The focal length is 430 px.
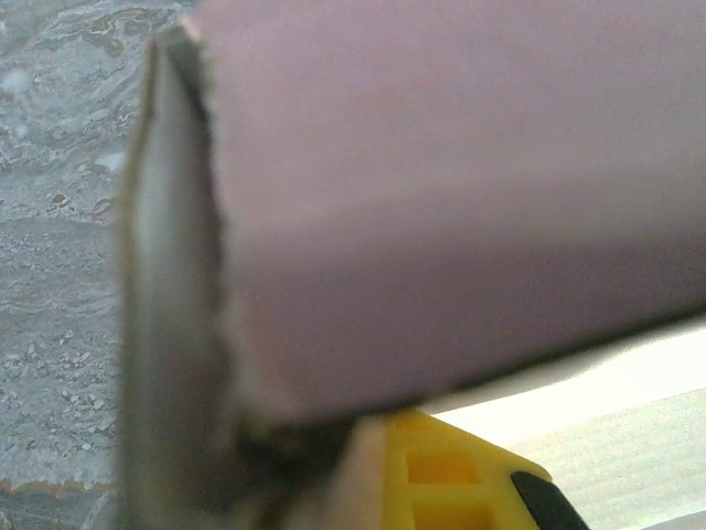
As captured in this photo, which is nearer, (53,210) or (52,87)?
(53,210)

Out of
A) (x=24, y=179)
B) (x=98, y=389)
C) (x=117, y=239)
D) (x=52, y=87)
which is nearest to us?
(x=98, y=389)

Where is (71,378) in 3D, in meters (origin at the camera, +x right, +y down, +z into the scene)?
(-0.101, 0.040, 0.151)

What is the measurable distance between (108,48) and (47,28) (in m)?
0.05

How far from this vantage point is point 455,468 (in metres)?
0.07

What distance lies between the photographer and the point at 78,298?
0.17 meters

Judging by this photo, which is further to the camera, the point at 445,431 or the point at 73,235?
the point at 73,235

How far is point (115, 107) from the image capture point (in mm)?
224

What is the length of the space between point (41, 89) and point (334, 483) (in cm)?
27.7

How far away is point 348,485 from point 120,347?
0.13 m

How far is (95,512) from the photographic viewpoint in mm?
129

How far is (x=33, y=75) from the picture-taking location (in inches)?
9.60

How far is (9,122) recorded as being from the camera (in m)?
0.23

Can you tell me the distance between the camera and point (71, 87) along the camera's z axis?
236mm

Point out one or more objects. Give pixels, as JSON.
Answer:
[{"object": "blurred pink panel", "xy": [441, 199]}]

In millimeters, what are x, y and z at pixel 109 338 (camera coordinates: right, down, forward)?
(-91, 27, 158)

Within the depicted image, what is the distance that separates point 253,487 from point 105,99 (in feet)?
0.78

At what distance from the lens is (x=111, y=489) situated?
0.13 m
